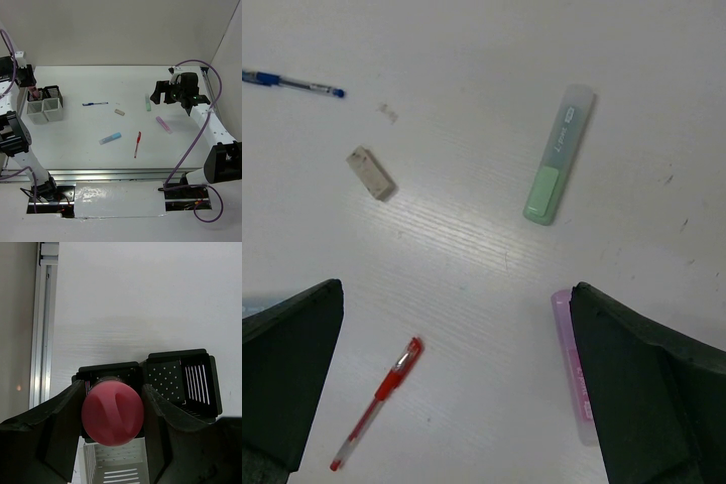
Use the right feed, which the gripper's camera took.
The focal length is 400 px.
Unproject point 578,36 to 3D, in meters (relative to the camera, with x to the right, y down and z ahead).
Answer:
(0.081, -0.178, 0.340)

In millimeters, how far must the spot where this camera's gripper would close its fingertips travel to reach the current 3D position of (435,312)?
210

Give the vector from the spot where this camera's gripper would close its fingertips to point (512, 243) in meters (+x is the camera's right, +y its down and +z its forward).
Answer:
(0.035, -0.017, 0.190)

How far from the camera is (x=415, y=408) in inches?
13.72

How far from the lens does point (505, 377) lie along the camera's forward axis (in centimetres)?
33.1

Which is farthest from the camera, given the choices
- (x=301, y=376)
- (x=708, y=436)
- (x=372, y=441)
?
(x=372, y=441)

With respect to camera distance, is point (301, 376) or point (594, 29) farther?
point (594, 29)

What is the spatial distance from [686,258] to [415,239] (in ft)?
0.74

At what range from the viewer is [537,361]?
32.5 cm

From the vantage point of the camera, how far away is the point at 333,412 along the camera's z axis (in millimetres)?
370

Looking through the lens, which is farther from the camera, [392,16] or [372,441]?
[392,16]

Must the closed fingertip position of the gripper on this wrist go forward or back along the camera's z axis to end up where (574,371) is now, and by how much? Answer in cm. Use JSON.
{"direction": "forward", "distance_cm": 15.9}

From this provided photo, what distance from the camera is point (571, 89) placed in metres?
0.33

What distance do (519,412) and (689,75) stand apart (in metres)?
0.30

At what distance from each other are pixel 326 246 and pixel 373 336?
0.10 metres

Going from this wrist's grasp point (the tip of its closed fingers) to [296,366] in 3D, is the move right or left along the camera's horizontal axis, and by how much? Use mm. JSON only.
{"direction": "left", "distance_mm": 42}

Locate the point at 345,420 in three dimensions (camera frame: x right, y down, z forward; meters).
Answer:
(-0.130, 0.167, 0.366)

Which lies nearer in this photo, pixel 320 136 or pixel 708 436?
pixel 708 436

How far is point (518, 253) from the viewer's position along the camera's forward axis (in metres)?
0.34

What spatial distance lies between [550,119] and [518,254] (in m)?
0.12

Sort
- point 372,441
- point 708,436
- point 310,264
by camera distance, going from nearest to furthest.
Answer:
point 708,436 → point 372,441 → point 310,264

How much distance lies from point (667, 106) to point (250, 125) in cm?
42.2

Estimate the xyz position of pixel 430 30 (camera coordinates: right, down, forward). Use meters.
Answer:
(-0.052, -0.205, 0.379)

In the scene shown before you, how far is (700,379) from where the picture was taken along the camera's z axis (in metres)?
0.07

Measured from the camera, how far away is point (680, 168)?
31.0cm

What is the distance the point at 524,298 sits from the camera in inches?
13.08

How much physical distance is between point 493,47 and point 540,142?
0.335 feet
